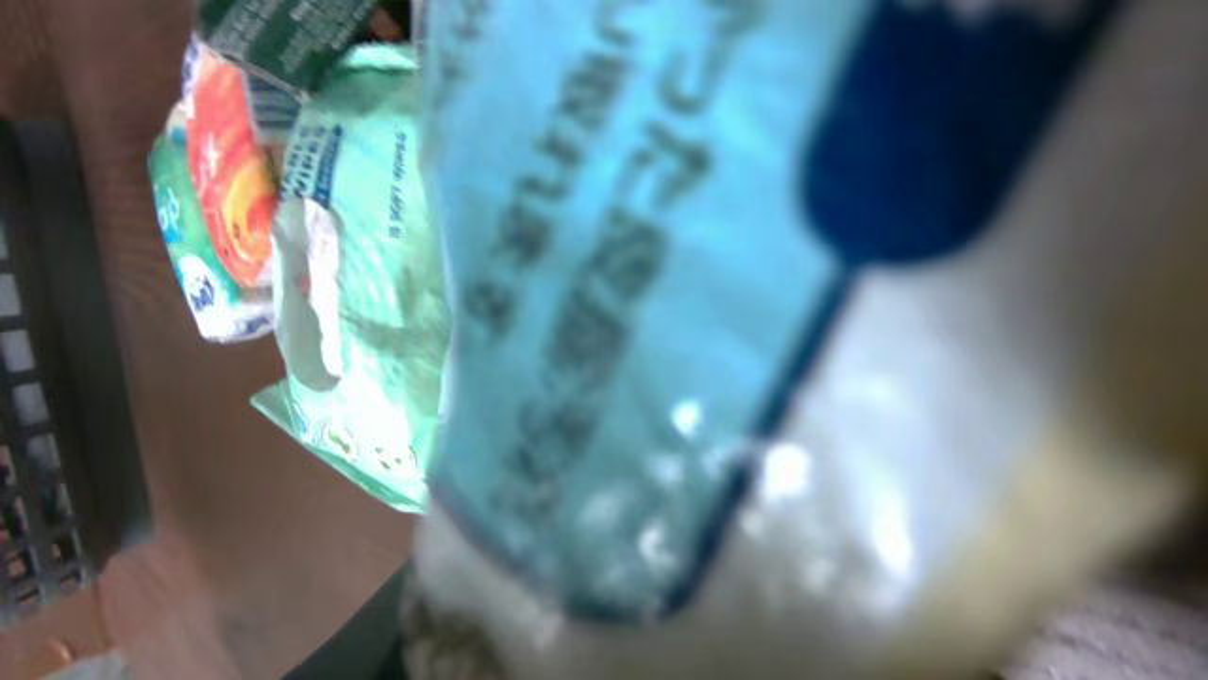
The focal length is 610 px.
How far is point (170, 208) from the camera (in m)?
0.206
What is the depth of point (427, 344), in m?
0.136
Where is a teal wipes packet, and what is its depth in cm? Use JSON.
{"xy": [359, 274], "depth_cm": 13.3}
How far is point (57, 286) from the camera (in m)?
0.400
